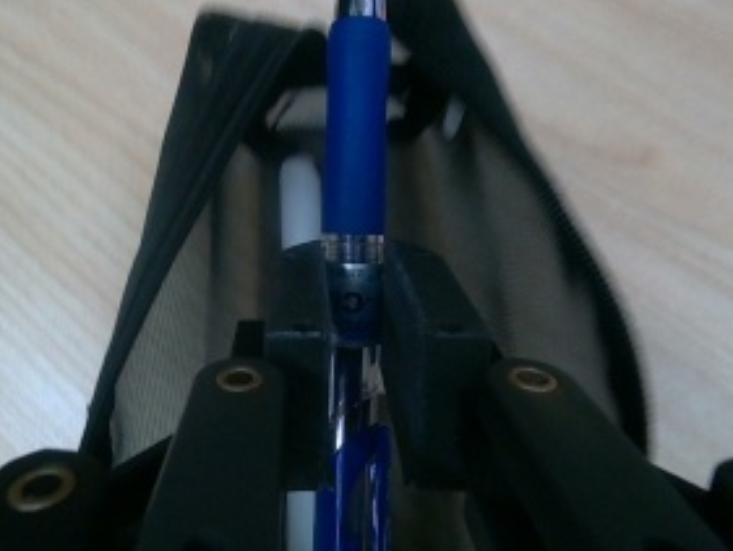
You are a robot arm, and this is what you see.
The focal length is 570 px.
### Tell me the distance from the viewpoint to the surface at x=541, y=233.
17.3 cm

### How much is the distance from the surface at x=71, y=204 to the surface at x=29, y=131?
3.5 cm

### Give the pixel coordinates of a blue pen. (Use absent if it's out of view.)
x=353, y=150

